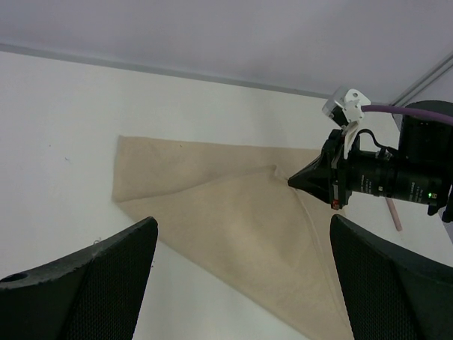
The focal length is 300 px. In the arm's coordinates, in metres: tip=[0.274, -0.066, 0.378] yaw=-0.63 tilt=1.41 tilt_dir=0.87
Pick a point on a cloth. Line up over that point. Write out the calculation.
Cloth: pixel (223, 205)
Spot straight below the gripper: (155, 306)
Error right in the image ≈ 0.104 m
Error up in the image ≈ 0.186 m
Image right, in the arm's axes = (cos(yaw), sin(yaw)) = (cos(-0.63), sin(-0.63)) = (0.808, -0.589)
Image up, in the arm's axes = (-sin(yaw), cos(yaw)) = (0.589, 0.808)
Move = error right * image right + error up * image up = 0.104 * (0.808, -0.589) + 0.186 * (0.589, 0.808) = (0.194, 0.089) m
Target = tip + move = (0.274, -0.066) + (0.194, 0.089) = (0.468, 0.023) m
Distance to move = sqrt(0.194^2 + 0.089^2) = 0.213 m
Lined up before the move (within 0.02 m)? 0.213 >= 0.02, so no
